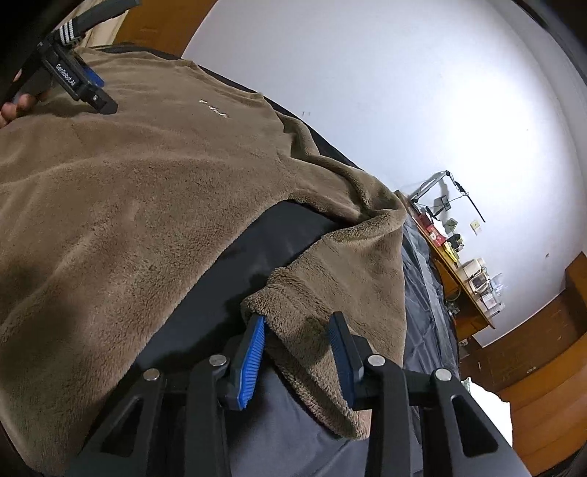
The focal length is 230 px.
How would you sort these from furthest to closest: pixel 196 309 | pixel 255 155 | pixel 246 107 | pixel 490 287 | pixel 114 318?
1. pixel 490 287
2. pixel 246 107
3. pixel 255 155
4. pixel 196 309
5. pixel 114 318

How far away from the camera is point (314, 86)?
117.2 centimetres

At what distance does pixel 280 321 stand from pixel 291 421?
0.06 m

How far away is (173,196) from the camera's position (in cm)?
12.3

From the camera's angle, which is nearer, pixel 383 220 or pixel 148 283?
pixel 148 283

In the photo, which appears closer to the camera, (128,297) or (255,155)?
(128,297)

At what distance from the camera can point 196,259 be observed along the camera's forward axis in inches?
4.34

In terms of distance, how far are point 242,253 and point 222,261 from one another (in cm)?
1.8

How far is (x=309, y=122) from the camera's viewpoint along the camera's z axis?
134.9 centimetres

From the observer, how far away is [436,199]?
4.852 feet

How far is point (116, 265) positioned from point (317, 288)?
120 mm

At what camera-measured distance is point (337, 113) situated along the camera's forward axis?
1.27 m

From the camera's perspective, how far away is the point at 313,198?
222 millimetres

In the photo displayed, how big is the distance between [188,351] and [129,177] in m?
0.11

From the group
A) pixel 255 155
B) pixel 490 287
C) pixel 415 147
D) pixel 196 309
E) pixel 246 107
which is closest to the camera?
pixel 196 309

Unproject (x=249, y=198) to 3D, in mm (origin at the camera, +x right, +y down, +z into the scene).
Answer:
(-36, -45, 164)

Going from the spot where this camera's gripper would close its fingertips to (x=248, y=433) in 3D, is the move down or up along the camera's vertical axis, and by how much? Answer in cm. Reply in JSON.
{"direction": "down", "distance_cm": 4.8}

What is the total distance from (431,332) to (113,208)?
1.210 feet

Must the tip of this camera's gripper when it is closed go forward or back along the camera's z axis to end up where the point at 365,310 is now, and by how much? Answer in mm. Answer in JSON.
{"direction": "forward", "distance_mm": 41}

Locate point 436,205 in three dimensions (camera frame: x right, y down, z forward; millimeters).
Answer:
(1087, -410, 1500)

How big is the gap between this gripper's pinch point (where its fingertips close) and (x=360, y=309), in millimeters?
59

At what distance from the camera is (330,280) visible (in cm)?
16.2

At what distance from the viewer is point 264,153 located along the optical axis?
8.94 inches

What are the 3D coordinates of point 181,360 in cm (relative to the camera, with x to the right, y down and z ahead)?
(-5.5, 4.9, 8.9)

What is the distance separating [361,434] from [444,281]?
1608mm

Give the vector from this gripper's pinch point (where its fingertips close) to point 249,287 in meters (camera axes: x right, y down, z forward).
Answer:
(-0.031, -0.018, 0.010)

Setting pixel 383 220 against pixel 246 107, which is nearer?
pixel 383 220
